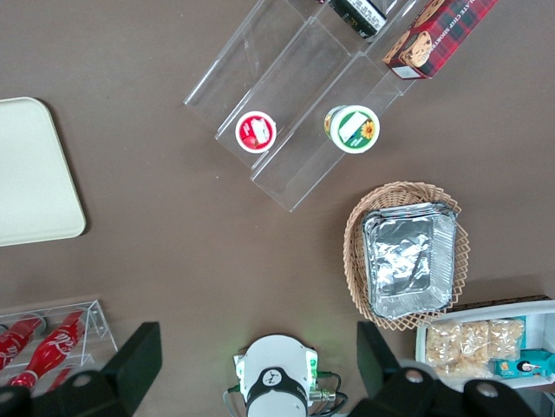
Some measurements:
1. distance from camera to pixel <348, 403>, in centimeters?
The depth is 80.0 centimeters.
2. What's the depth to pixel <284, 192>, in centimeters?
Close to 62.0 centimeters.
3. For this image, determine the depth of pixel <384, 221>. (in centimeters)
Estimated at 59.7 centimeters.
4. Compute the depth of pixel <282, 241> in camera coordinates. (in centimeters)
Approximately 67.3 centimeters.
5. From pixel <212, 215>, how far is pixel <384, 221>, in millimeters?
About 314 millimeters.
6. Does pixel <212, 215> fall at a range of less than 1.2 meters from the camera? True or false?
true
